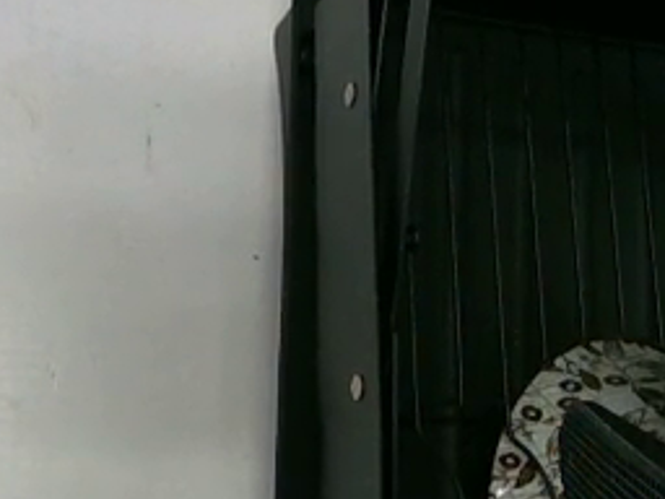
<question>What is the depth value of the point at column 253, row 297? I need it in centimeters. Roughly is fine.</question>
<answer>40 cm</answer>
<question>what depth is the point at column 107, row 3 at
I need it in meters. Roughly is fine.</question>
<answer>0.41 m</answer>
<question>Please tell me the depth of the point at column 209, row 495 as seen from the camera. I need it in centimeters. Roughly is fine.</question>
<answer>38 cm</answer>
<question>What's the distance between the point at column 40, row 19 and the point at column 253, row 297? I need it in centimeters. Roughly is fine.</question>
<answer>14 cm</answer>
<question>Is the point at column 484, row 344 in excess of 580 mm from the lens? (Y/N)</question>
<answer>N</answer>
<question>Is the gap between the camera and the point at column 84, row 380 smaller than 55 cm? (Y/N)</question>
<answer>Y</answer>
